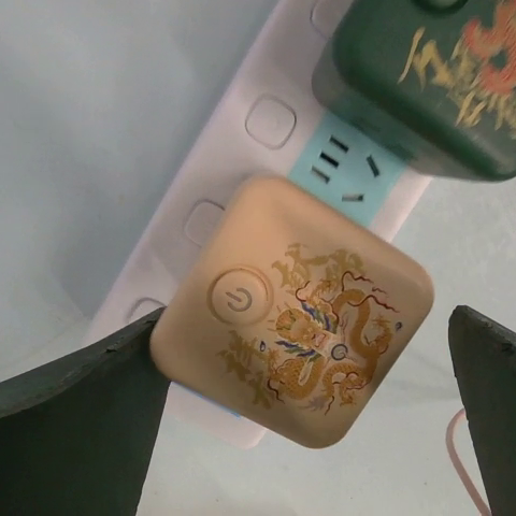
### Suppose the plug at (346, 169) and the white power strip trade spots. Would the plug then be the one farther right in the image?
no

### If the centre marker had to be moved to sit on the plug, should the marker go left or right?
right

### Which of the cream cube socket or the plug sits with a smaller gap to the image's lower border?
the cream cube socket

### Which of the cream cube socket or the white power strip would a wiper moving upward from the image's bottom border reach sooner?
the cream cube socket

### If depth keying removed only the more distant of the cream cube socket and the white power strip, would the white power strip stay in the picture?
no

